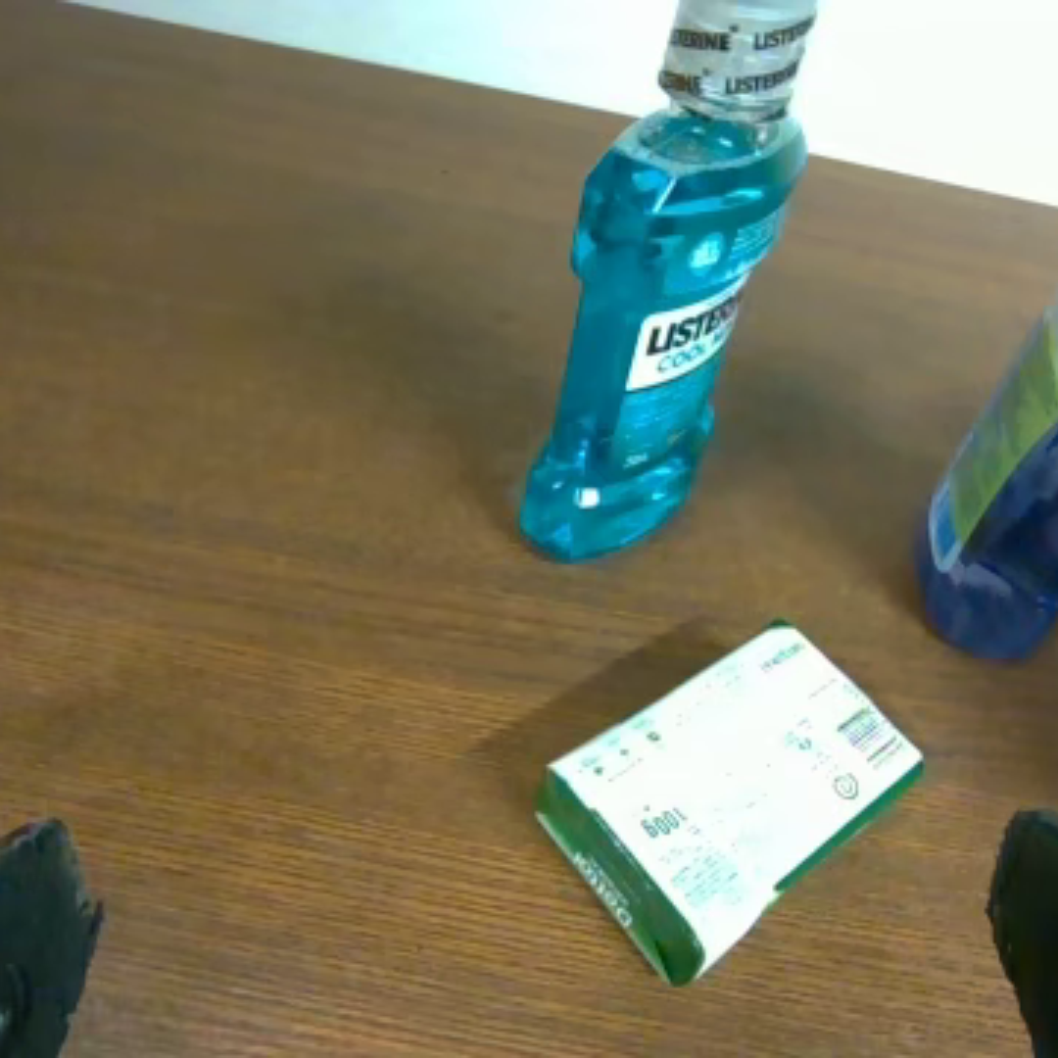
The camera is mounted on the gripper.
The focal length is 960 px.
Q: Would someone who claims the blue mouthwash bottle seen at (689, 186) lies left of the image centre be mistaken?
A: yes
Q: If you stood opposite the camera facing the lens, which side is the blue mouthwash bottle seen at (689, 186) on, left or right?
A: left
